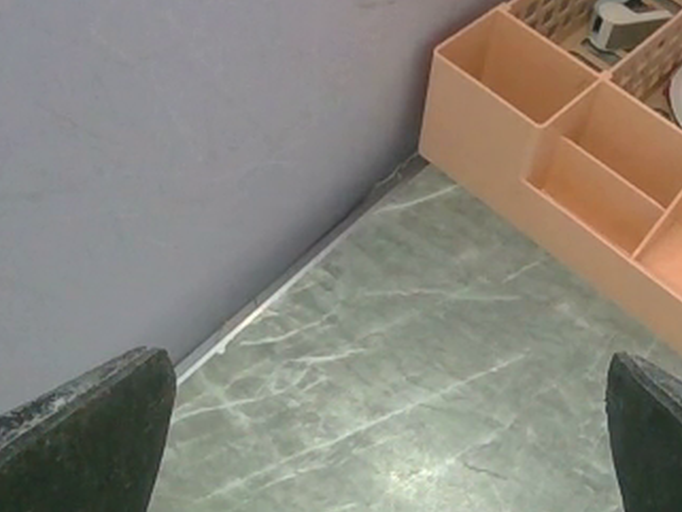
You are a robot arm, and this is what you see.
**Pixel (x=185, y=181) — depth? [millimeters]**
approx. 393 mm

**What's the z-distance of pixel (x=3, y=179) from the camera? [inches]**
approx. 12.2 in

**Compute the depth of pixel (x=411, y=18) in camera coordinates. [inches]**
approx. 18.4 in

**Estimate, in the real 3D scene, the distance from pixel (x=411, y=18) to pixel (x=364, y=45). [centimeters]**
approx. 4.0 cm

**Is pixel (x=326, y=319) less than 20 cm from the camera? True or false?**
false

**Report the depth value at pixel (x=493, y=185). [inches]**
approx. 20.5 in

